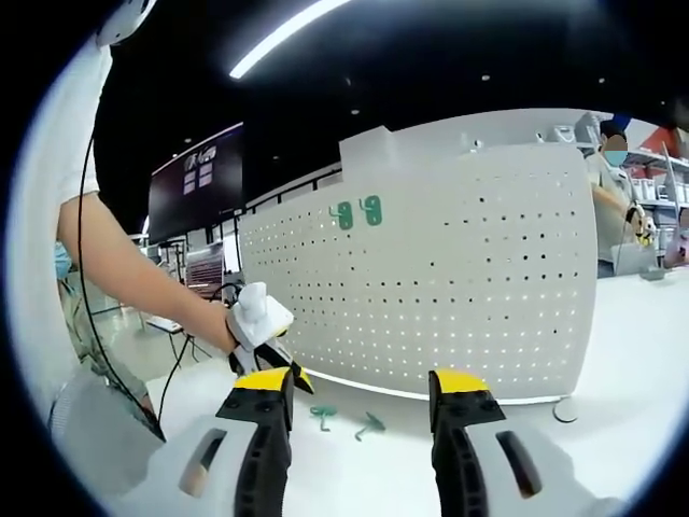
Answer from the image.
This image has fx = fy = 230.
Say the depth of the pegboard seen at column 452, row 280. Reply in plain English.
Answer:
The picture puts the pegboard seen at column 452, row 280 at a depth of 285 millimetres.
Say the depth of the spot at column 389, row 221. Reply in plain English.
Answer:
The picture puts the spot at column 389, row 221 at a depth of 321 millimetres.
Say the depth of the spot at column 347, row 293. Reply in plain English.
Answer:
The picture puts the spot at column 347, row 293 at a depth of 377 millimetres.
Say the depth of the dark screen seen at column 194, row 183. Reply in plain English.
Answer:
The picture puts the dark screen seen at column 194, row 183 at a depth of 656 millimetres.
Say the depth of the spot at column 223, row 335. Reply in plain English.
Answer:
The picture puts the spot at column 223, row 335 at a depth of 256 millimetres.
